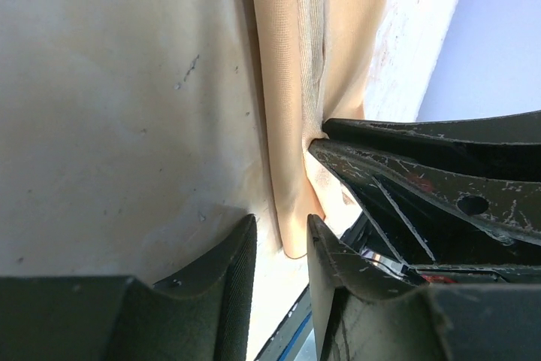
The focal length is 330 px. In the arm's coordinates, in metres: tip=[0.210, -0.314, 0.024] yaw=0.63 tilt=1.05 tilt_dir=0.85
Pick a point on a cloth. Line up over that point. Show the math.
Cloth: pixel (316, 33)
Going straight down, the gripper lands at: (256, 212)
Gap right in the image ≈ 0.031 m
Gap up in the image ≈ 0.075 m
Image right, in the arm's axes = (cos(yaw), sin(yaw)) = (cos(0.63), sin(0.63)) = (0.808, 0.589)
Image up, in the arm's axes = (-sin(yaw), cos(yaw)) = (-0.589, 0.808)
Move = gap right · image right + gap up · image up = 0.031 · (0.808, 0.589) + 0.075 · (-0.589, 0.808) = (-0.019, 0.079) m
New position = tip + move = (0.210, -0.314) + (-0.019, 0.079) = (0.191, -0.235) m
Distance to move = √((-0.019)² + 0.079²) = 0.081 m
Lined up before the move (within 0.02 m)? 0.081 ≥ 0.02, so no
